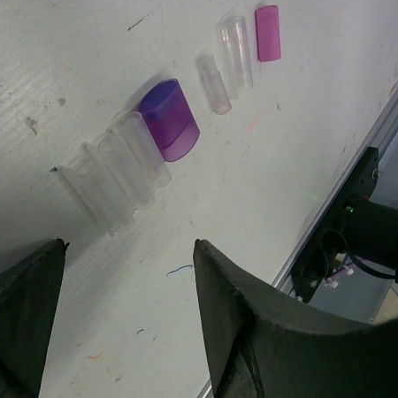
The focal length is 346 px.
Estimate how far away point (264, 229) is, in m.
0.290
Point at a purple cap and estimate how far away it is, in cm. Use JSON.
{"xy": [169, 119], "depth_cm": 15.7}
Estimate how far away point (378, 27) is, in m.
0.348
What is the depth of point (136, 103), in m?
0.160
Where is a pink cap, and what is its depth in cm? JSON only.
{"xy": [268, 32], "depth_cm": 20.6}
